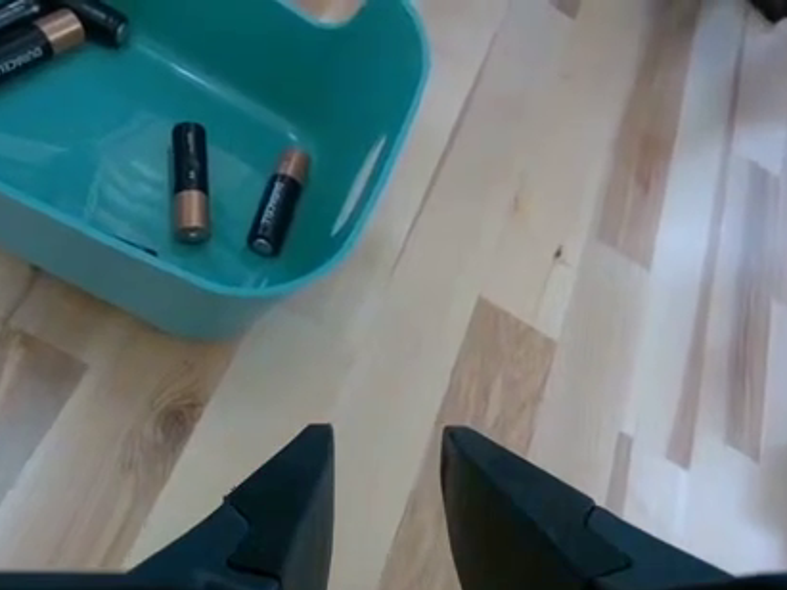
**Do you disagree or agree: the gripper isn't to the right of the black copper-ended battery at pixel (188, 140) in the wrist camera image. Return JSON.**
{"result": "disagree"}

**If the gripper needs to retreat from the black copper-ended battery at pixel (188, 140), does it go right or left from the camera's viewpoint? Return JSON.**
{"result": "right"}

